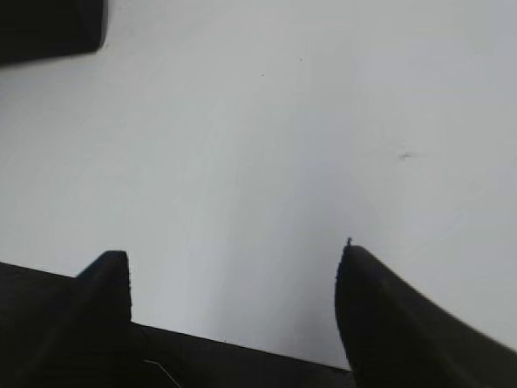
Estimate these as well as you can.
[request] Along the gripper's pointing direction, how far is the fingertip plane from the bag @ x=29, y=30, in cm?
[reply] 30.4
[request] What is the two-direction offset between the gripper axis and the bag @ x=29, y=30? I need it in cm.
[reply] left by 17.3, up by 4.7
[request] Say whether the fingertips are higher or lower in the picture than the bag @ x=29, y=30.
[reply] lower
